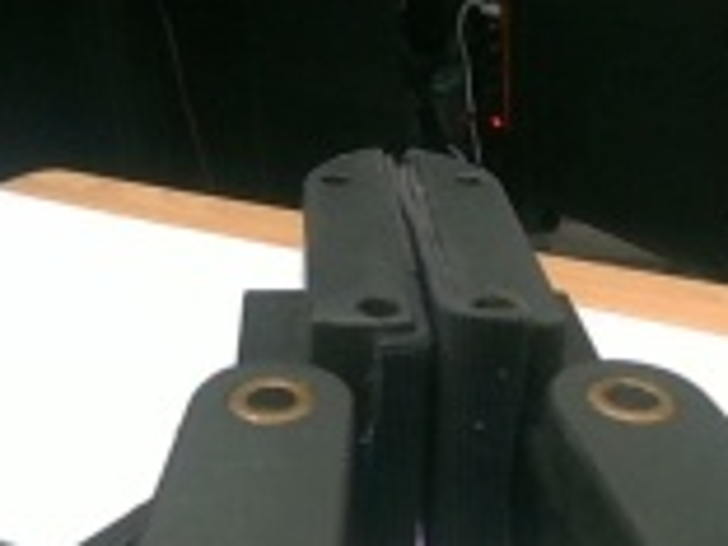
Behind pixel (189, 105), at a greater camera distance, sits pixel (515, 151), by 0.73 metres.
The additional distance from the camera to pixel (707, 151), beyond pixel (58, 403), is 1.59 metres.
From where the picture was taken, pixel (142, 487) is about 0.37 metres away.
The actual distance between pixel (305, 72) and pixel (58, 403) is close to 1.40 metres.
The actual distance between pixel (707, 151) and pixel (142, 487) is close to 1.83 metres.
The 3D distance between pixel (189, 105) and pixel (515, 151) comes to 0.96 metres.
